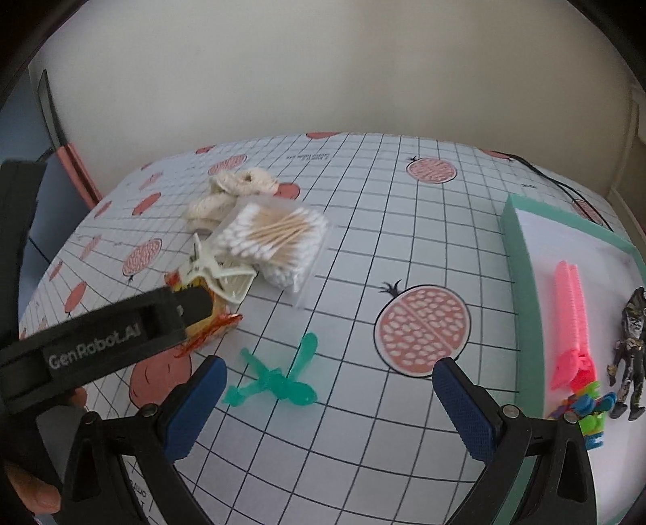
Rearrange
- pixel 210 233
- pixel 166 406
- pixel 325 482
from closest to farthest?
1. pixel 166 406
2. pixel 325 482
3. pixel 210 233

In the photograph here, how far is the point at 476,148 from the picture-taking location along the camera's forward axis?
11.65 inches

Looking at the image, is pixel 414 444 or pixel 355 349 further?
pixel 355 349

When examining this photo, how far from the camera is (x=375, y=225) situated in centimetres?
21.5

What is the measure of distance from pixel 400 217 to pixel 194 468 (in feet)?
0.851

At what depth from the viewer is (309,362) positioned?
149 mm

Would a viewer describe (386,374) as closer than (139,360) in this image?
No

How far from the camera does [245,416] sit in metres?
0.132

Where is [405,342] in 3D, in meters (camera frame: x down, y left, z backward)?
(0.036, -0.049, -0.147)

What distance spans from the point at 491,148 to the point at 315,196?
1.246 feet

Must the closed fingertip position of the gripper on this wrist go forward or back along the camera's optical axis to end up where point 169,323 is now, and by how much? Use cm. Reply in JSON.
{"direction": "back", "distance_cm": 5.0}

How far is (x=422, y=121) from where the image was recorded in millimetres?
369

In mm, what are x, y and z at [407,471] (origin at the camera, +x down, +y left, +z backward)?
(100, -43, -101)

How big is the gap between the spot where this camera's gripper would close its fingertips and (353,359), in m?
0.024

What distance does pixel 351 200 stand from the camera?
0.242m

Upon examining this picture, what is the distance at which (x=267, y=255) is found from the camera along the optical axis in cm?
16.2

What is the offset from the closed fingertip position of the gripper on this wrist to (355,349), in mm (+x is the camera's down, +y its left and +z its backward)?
(3, -16, -21)

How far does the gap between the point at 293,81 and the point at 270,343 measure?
0.495 m

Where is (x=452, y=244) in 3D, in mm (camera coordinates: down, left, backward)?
(-34, -106, -189)

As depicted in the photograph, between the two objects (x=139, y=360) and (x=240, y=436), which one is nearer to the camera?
(x=139, y=360)

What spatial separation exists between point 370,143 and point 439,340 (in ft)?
1.008

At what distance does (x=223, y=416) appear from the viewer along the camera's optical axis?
13.2 cm

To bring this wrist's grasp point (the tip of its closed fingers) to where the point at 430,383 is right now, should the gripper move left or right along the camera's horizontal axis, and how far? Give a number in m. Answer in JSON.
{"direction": "right", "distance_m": 0.059}

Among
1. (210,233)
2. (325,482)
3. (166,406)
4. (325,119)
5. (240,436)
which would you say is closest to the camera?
(166,406)

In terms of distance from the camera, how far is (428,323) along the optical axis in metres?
0.152

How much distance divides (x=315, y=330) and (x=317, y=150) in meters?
0.288
